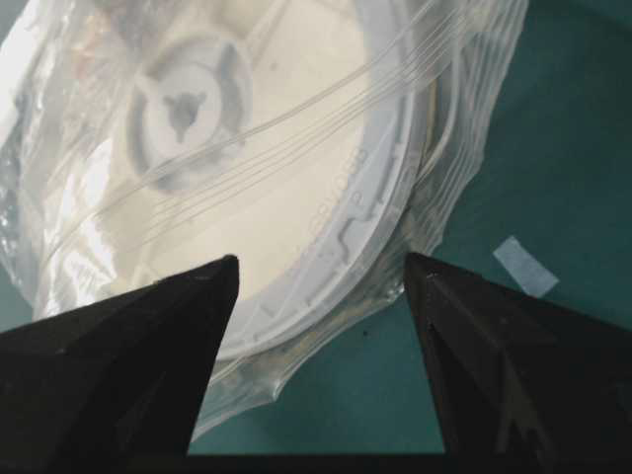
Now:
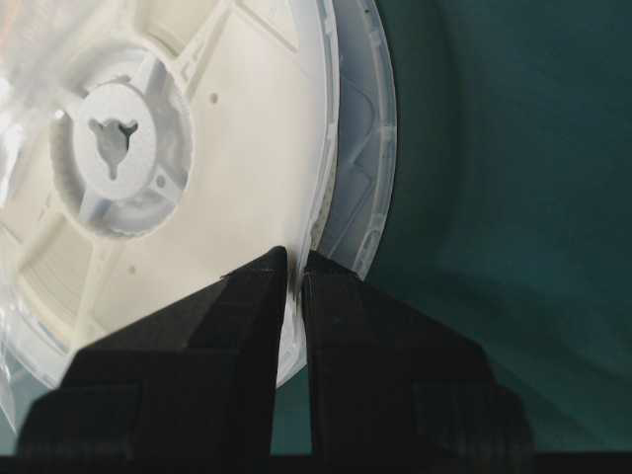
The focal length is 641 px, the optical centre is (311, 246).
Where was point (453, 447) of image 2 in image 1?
on the gripper
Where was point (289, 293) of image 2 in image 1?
moved
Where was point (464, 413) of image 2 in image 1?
on the gripper
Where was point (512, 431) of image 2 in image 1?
on the gripper
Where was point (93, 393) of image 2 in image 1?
on the gripper
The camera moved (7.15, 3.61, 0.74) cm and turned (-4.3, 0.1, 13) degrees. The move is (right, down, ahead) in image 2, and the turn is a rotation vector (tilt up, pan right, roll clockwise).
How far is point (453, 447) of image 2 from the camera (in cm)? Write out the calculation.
Same point in image 1: it moves with the camera, so can't triangulate
Depth ≈ 7.6 cm
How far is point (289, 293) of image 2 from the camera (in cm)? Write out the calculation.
Same point in image 1: it moved, so can't triangulate
Depth ≈ 14.3 cm
